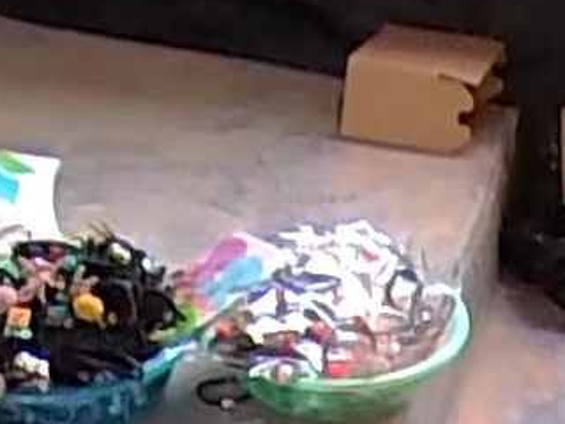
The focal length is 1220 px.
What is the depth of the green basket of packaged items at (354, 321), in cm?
111.5
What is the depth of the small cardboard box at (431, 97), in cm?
179.2
